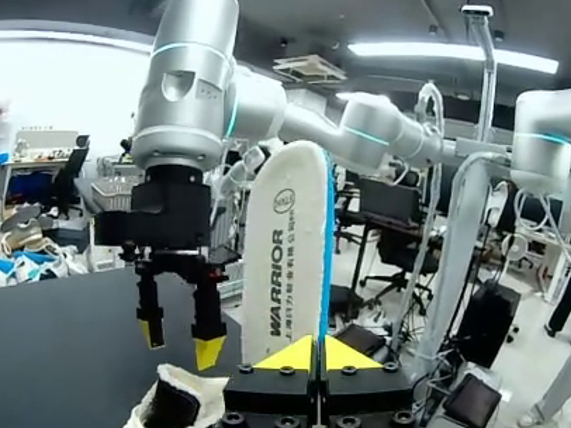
Looking at the spot at (549, 320) and the spot at (206, 341), what sits nearer the lens is the spot at (206, 341).
Looking at the spot at (438, 397) and the spot at (154, 352), what sits nearer the lens is the spot at (154, 352).
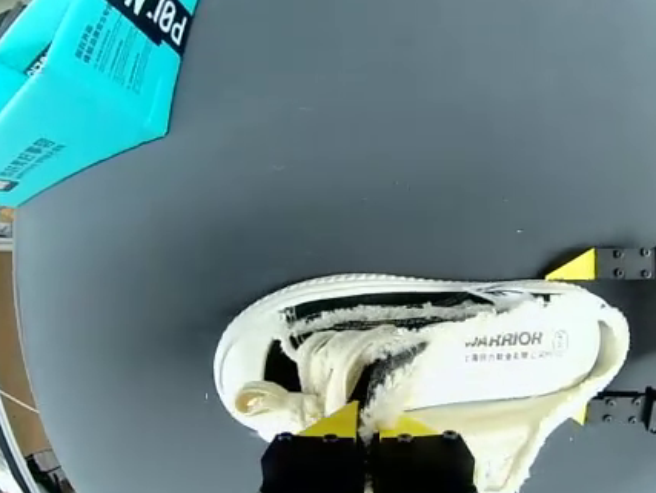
Looking at the spot at (470, 160) and the spot at (114, 162), what sits nearer the lens is the spot at (470, 160).
